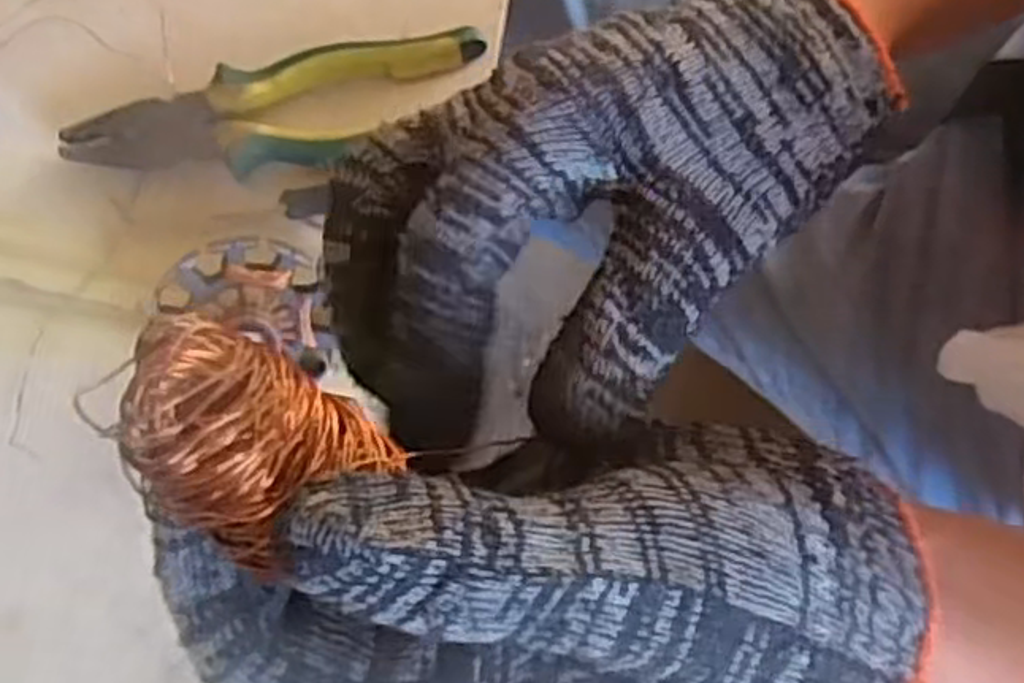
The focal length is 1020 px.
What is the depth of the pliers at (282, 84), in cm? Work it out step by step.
Opposite edges: (57, 145), (486, 51)
True size across the line of sight ≈ 20.3 cm
Size in pixels = √((486 - 57)² + (145 - 51)²) = 439 px
Depth = focal length · true size / size in pixels = 1020 · 20.3 / 439 = 47.2 cm
